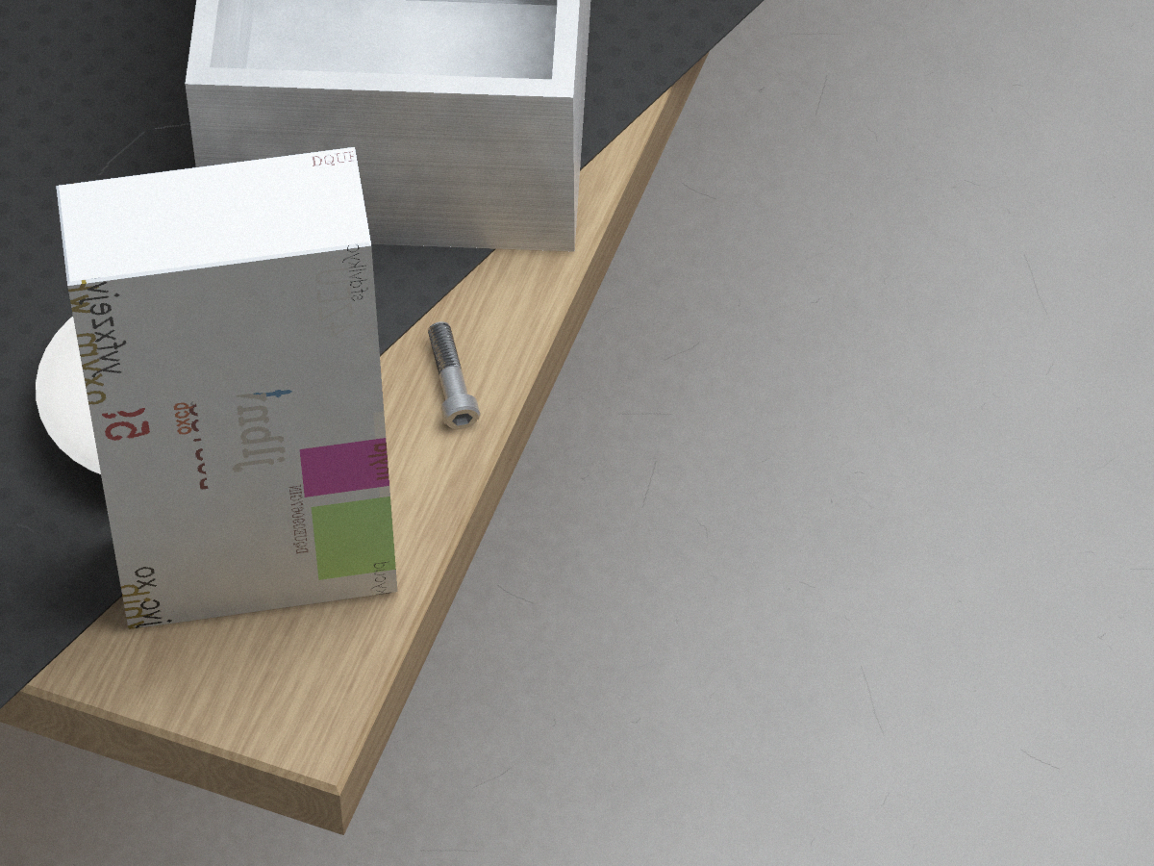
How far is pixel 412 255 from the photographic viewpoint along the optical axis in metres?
1.407

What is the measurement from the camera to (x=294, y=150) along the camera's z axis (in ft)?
4.494

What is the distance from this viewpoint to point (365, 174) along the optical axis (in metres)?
1.379

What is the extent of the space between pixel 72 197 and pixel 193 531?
13.8cm

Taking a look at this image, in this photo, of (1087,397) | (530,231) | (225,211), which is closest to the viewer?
(225,211)

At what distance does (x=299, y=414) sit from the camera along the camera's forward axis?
1.239 meters

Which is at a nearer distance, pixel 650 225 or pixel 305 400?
pixel 305 400

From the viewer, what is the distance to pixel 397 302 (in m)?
1.395

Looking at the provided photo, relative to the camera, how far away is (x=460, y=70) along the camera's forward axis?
1.450 metres

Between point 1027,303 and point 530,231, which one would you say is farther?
point 1027,303

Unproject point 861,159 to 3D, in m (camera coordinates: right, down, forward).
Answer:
(0.154, -0.148, 2.223)

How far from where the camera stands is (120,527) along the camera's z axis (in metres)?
1.273

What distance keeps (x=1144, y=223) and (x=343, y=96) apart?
0.932m

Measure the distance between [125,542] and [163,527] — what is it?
0.013m

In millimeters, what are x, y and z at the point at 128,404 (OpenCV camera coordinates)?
(-133, -8, 1221)

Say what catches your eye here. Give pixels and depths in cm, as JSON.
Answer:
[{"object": "box", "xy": [234, 383], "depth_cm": 122.1}]

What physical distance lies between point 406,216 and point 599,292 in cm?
78.0

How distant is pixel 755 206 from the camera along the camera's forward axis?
220.5 cm
